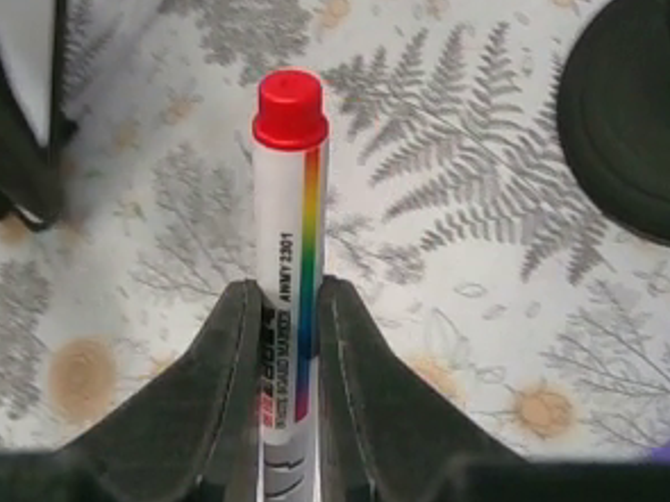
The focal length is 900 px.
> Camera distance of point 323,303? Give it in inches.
about 5 in
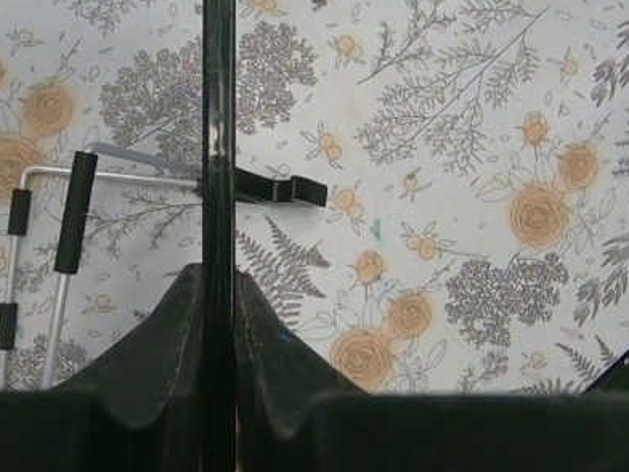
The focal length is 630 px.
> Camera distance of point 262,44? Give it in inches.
about 15 in
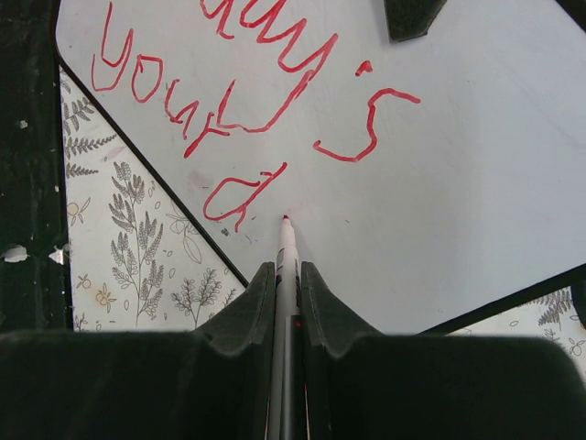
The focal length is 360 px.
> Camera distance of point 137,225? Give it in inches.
about 10 in
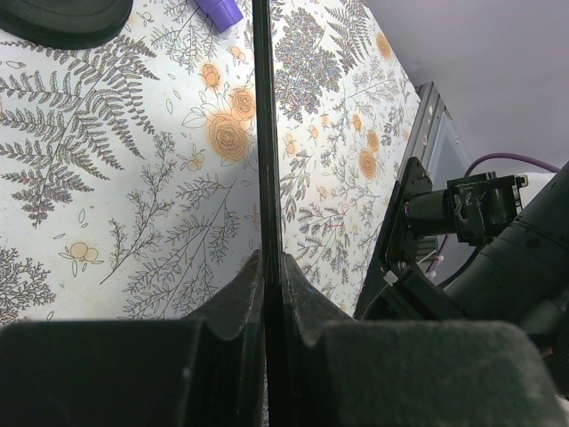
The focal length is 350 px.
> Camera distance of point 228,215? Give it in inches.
about 12 in
